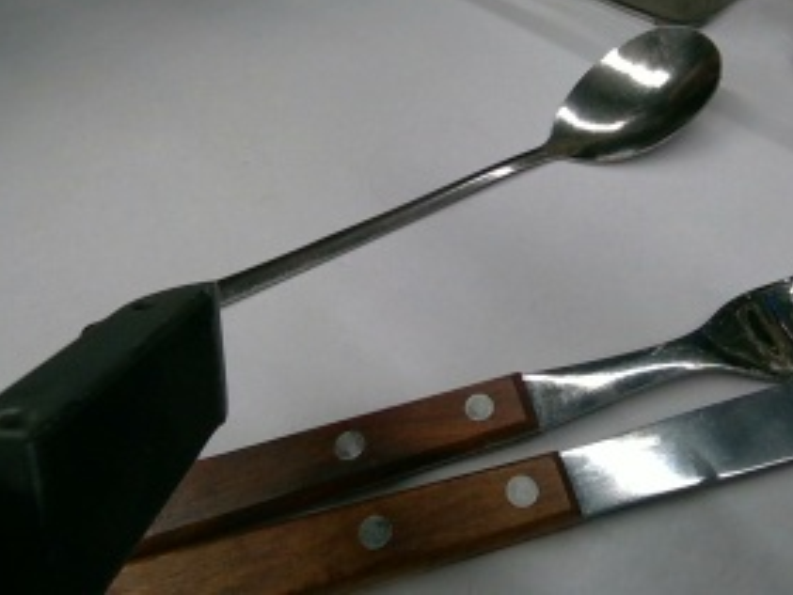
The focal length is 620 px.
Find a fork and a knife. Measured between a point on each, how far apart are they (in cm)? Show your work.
Fork: at (760, 339), depth ≈ 13.0 cm
Knife: at (356, 545), depth ≈ 10.8 cm
Offset across the image ≈ 8.9 cm
Depth offset = 13.0 - 10.8 = 2.2 cm
Total distance = √(offset across the image² + depth offset²) = √(8.9² + 2.2²) = 9.2 cm
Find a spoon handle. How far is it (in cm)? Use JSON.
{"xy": [289, 263], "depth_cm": 16.1}
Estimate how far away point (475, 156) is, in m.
0.178
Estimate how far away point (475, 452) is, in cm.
12.3
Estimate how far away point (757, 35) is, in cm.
19.8
